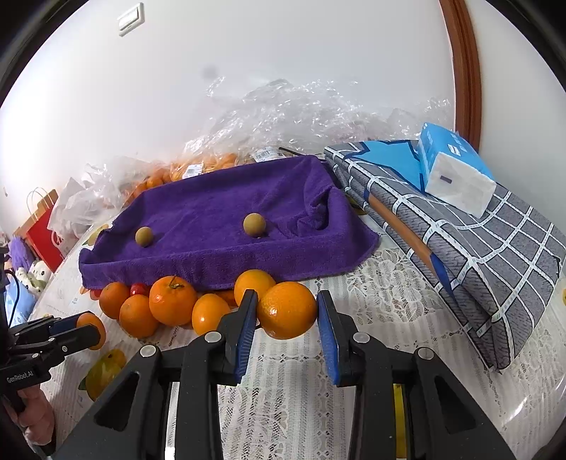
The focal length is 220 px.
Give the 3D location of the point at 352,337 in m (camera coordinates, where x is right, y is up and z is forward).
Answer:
(0.026, -0.039, 0.079)

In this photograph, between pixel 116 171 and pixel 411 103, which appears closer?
pixel 116 171

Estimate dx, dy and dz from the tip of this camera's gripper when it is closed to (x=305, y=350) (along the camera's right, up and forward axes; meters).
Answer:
(0.012, -0.038, 0.006)

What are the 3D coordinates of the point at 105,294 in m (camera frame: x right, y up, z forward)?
(-0.187, -0.054, 0.160)

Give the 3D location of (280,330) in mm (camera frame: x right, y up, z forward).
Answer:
(-4, -45, 104)

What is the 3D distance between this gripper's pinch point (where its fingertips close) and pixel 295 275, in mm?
49

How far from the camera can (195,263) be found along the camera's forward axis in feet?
0.571

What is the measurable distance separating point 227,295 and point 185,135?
0.452m

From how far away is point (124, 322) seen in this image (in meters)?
0.141

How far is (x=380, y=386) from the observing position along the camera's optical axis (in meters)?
0.052

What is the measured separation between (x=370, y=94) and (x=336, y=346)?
496mm

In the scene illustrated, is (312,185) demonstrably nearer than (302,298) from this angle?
No

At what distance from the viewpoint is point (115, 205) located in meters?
0.362

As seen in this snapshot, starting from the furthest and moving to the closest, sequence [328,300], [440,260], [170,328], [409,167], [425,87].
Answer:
[425,87] → [409,167] → [170,328] → [440,260] → [328,300]

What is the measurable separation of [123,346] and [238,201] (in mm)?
240

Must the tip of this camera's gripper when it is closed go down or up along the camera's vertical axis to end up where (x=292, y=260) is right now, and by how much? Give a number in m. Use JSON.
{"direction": "up", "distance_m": 0.021}

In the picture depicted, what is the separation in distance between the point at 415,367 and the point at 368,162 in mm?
241

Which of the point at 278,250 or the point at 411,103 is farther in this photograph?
the point at 411,103

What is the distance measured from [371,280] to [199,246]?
18.5 cm

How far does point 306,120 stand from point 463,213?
0.330 m

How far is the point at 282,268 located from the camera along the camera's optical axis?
17.4 centimetres

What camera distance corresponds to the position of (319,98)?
0.373 meters

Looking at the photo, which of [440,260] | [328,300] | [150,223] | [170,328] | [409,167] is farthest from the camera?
[150,223]

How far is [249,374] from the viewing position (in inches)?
4.97

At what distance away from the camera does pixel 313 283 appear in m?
0.179

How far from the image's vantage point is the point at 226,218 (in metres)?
0.271

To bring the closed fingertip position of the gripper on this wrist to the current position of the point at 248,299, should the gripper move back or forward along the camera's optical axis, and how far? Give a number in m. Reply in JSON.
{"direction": "back", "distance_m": 0.023}
